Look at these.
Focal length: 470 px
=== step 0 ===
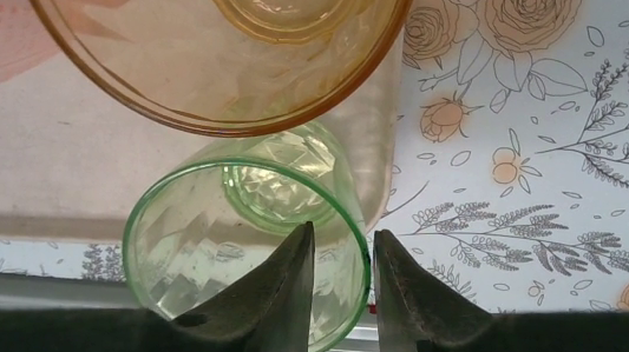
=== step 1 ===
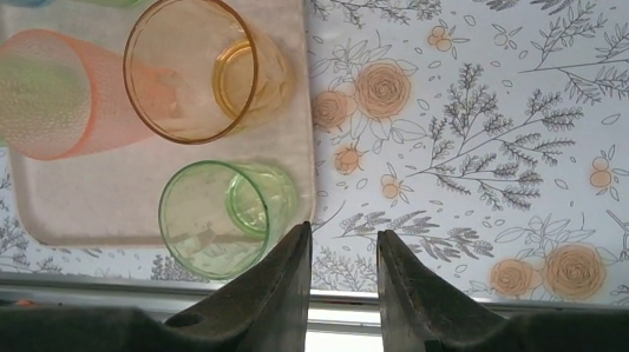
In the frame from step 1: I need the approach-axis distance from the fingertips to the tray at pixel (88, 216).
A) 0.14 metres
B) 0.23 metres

A

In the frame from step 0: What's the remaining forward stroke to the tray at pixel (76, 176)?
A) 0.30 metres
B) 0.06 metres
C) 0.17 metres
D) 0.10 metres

B

